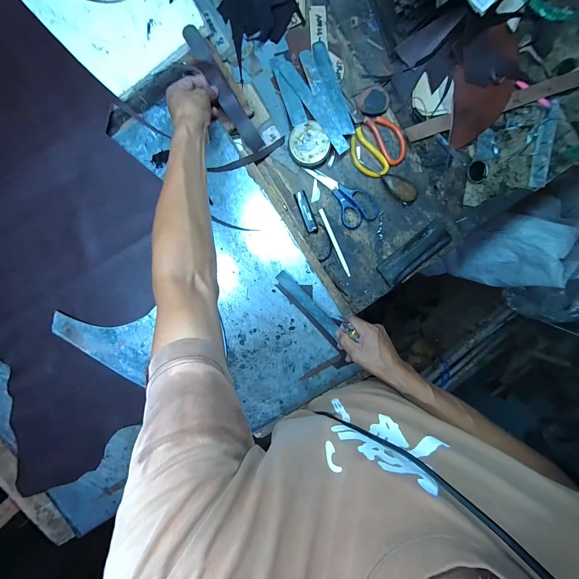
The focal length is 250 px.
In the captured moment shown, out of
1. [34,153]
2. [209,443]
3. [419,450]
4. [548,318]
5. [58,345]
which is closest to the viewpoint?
[209,443]

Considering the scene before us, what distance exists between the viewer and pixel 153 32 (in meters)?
0.42

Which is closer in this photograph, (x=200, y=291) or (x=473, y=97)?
(x=200, y=291)

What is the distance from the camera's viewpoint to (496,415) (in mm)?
1357

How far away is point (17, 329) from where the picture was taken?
500 mm

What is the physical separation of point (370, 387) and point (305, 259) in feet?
0.88

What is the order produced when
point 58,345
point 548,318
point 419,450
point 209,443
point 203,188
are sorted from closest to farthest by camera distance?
point 209,443 < point 419,450 < point 203,188 < point 58,345 < point 548,318

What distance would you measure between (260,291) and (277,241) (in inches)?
4.03

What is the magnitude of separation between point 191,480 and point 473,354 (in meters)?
1.65

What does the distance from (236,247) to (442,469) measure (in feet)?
1.43

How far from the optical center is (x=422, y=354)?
1.43m

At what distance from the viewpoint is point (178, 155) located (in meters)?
0.33

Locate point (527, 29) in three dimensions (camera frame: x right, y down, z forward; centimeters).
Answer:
(43.1, -47.0, 45.8)

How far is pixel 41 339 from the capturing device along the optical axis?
511 millimetres

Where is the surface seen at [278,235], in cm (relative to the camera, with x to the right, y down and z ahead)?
(-2.0, -10.4, 48.3)

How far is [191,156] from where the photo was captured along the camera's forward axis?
344mm

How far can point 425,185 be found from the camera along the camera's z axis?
493 mm

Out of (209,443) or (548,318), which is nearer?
(209,443)

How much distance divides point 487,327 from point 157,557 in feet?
5.50

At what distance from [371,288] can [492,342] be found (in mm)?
1284

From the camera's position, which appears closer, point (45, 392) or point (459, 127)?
point (459, 127)

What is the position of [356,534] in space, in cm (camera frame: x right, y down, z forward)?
(4.4, 16.0, 16.5)

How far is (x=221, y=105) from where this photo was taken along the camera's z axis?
0.44 metres
